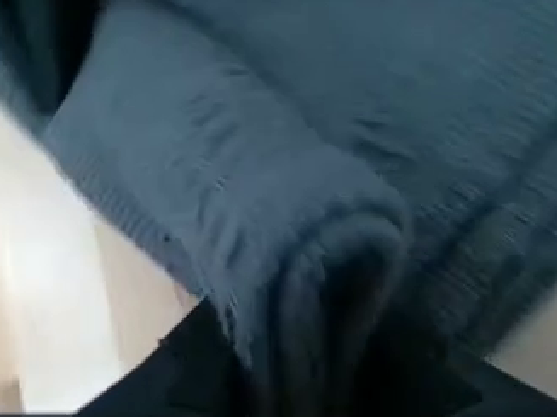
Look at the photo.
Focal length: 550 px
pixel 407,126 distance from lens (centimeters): 12.6
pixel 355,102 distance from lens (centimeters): 13.1
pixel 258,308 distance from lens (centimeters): 7.9
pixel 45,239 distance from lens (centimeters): 17.5
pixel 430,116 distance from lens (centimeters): 12.4
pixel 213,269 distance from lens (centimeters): 8.9
